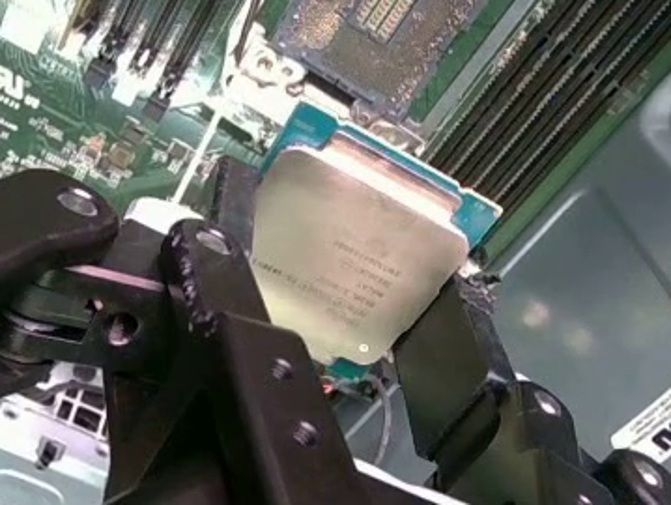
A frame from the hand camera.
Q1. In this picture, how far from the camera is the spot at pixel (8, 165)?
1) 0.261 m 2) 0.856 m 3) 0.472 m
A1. 1

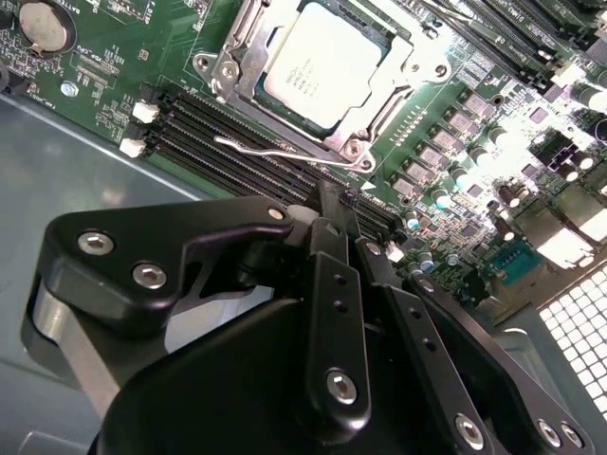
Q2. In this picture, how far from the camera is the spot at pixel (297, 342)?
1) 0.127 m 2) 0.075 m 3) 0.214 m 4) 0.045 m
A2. 2

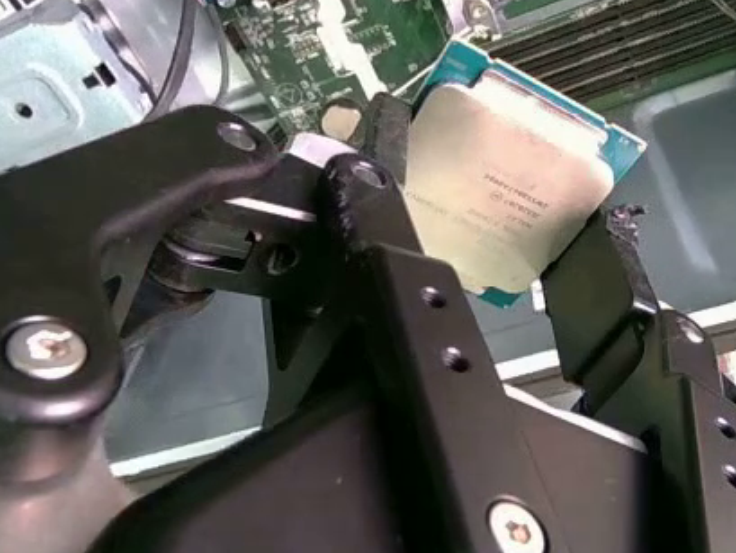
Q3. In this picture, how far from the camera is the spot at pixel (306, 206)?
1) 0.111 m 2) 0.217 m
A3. 1

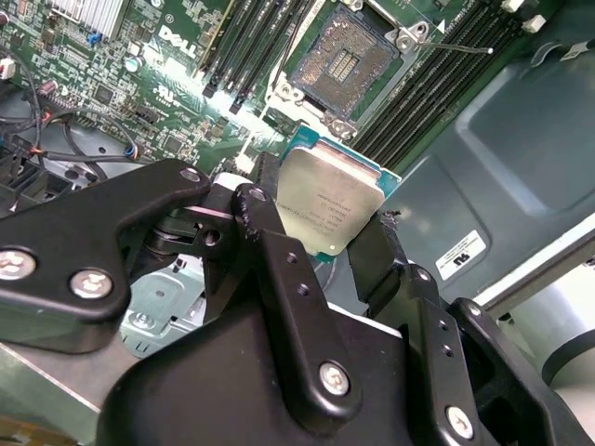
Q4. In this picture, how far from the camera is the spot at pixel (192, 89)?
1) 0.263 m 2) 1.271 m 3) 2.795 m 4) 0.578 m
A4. 1

